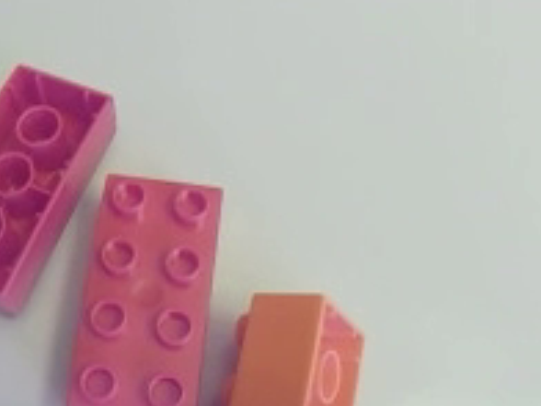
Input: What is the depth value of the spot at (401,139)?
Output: Roughly 20.3 cm.
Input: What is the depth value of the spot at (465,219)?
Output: Roughly 19.5 cm.
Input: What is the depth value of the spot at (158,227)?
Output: Roughly 15.7 cm.
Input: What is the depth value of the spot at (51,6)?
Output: Roughly 20.4 cm.
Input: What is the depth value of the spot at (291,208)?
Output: Roughly 18.7 cm.
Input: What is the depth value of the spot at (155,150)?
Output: Roughly 18.7 cm.
